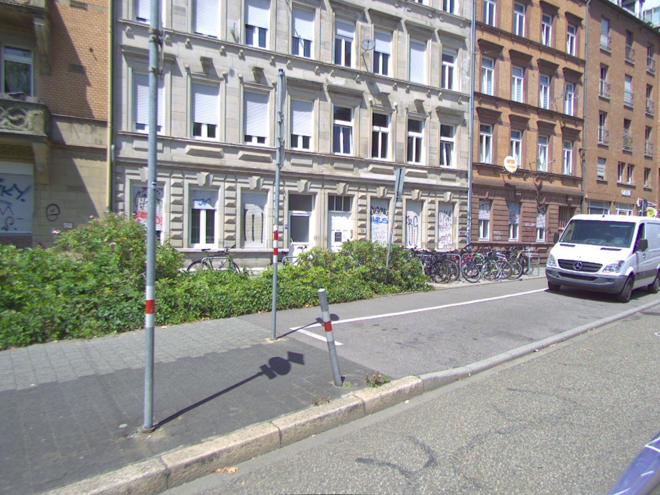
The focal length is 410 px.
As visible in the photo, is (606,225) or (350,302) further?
(606,225)

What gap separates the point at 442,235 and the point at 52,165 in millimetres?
15525

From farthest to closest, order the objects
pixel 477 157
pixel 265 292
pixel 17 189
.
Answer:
pixel 477 157, pixel 17 189, pixel 265 292

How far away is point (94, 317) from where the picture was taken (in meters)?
5.96

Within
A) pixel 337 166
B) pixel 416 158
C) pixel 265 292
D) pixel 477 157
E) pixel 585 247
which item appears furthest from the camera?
pixel 477 157

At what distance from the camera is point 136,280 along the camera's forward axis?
7569mm

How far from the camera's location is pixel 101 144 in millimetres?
13017

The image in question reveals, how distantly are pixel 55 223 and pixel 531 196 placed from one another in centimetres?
2128

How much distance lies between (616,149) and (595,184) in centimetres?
319

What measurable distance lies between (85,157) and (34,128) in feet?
5.31

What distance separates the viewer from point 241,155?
15013 millimetres

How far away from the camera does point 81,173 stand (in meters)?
12.8

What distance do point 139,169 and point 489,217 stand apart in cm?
1606

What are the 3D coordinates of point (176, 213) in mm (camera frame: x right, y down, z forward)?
(-5319, -1139, 14149)

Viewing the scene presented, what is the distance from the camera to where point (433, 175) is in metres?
18.8

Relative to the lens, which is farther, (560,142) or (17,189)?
(560,142)

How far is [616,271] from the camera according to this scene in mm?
10411

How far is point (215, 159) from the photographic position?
14.6 metres

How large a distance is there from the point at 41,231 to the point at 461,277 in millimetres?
13313

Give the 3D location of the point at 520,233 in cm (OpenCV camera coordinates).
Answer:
(1009, -73, 2172)

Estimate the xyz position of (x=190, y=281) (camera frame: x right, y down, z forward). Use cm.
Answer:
(-297, 70, 876)

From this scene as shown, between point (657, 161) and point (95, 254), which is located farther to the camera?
point (657, 161)

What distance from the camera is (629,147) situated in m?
26.1
